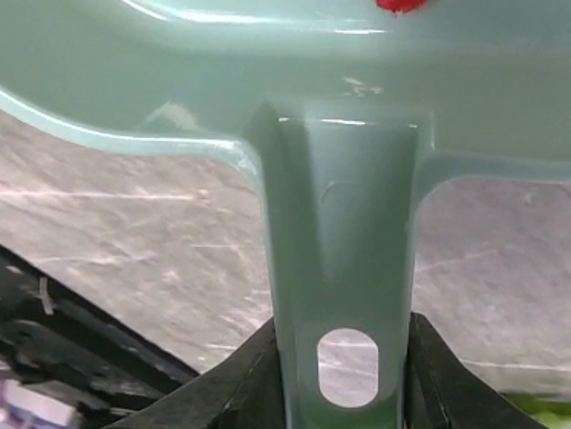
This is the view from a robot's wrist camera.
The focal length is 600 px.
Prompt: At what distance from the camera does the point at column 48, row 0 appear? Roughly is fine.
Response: 12 centimetres or so.

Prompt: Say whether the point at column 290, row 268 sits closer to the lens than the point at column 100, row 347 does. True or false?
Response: true

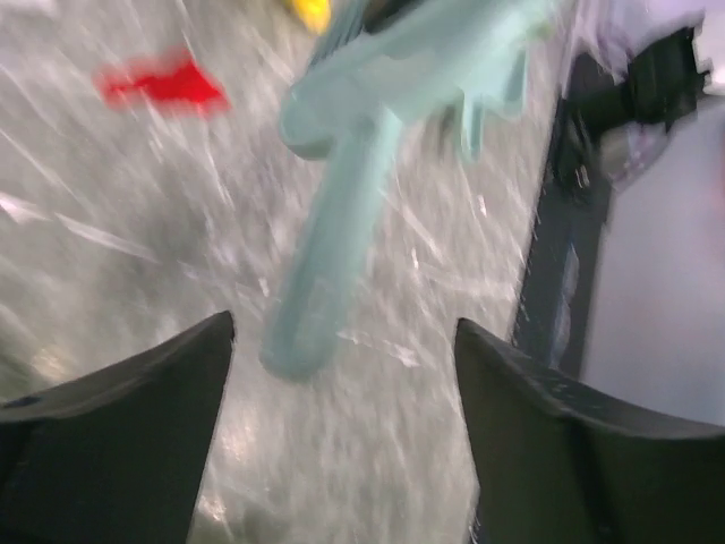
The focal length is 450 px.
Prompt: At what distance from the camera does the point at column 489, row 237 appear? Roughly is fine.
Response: 46 centimetres or so.

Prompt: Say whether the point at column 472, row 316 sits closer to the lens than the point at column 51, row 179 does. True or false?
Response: false

